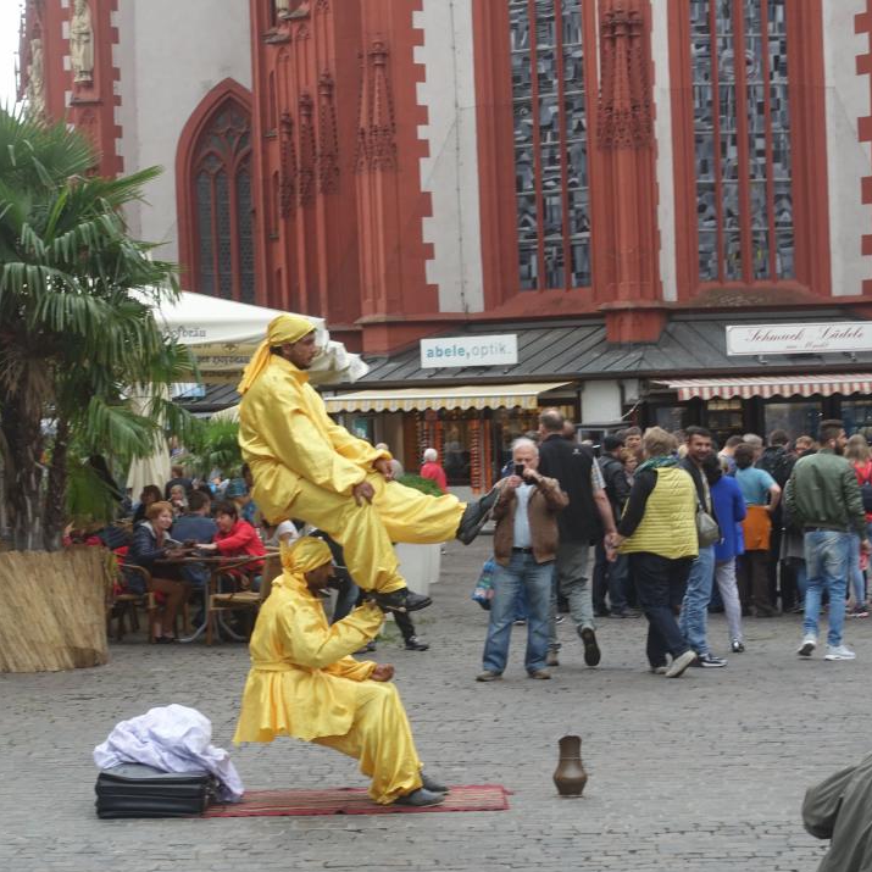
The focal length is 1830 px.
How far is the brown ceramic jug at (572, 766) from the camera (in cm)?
888.3
